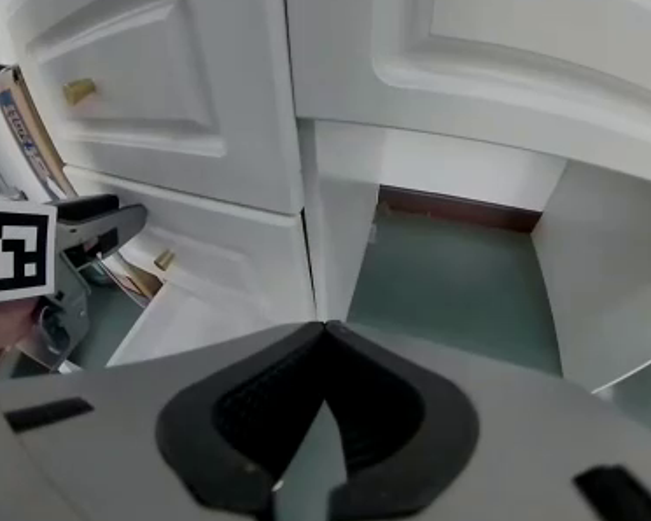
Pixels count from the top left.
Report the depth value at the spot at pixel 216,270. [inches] 12.1 in.
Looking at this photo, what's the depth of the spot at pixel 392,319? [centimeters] 70.9 cm.
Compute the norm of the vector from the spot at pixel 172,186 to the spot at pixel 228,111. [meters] 0.115 m.
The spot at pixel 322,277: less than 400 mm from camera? Yes.
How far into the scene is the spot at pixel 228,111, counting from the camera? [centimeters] 13.9 cm.
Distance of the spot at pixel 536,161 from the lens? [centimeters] 63.2 cm.
